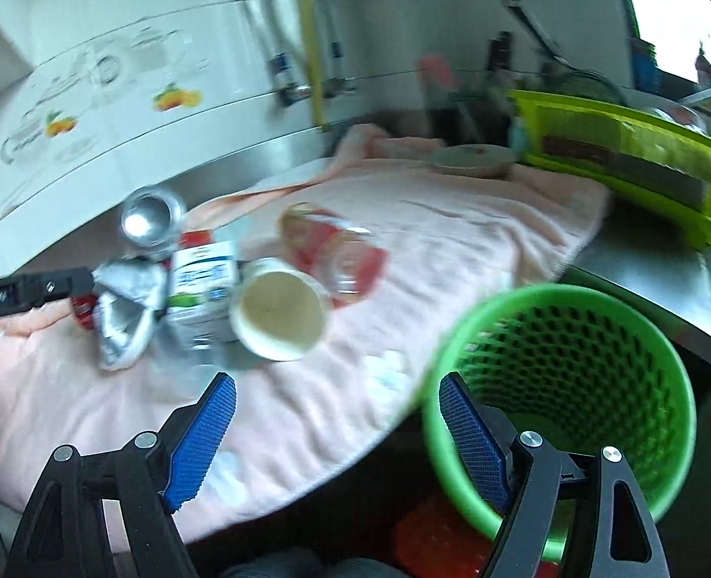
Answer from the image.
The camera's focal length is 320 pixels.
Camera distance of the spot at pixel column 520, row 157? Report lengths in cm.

It's about 51.0 cm away.

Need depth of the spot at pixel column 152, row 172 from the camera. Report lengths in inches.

It's 19.1 in away.

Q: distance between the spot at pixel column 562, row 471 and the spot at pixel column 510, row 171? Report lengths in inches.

Approximately 21.7 in.

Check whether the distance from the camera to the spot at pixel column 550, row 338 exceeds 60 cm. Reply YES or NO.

NO

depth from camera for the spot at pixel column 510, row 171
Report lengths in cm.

Estimated at 49.3 cm.

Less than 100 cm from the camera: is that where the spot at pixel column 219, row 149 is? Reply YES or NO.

YES

